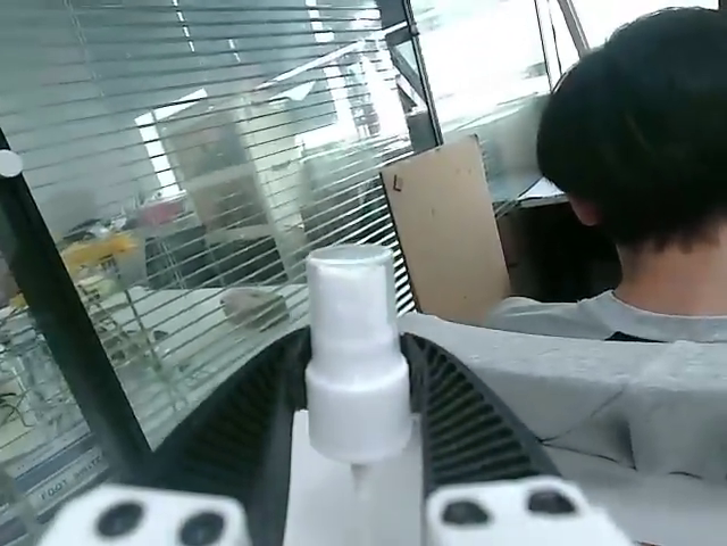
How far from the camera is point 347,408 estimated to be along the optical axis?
4.58 inches

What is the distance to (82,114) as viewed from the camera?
659 millimetres

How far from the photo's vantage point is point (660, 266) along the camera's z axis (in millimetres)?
438

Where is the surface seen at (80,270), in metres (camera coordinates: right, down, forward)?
(-0.380, -0.004, 0.666)

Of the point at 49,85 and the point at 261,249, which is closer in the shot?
the point at 49,85

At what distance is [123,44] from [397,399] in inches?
30.52

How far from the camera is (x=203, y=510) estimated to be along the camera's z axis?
74 millimetres

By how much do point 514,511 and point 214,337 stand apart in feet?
2.607

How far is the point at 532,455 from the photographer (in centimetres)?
8.8

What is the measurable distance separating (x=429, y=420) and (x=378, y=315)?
0.090ft

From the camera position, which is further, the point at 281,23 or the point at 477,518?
the point at 281,23

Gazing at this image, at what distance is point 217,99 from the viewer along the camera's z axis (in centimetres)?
82.6

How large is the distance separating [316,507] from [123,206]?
1.522 ft

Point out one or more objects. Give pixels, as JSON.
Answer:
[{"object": "slatted window blinds", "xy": [217, 137]}]

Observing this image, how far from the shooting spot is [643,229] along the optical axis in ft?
1.411

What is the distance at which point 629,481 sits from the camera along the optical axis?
0.457m

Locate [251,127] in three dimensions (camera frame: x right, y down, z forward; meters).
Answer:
(-0.206, -0.246, 0.868)

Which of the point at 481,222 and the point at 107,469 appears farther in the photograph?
the point at 481,222
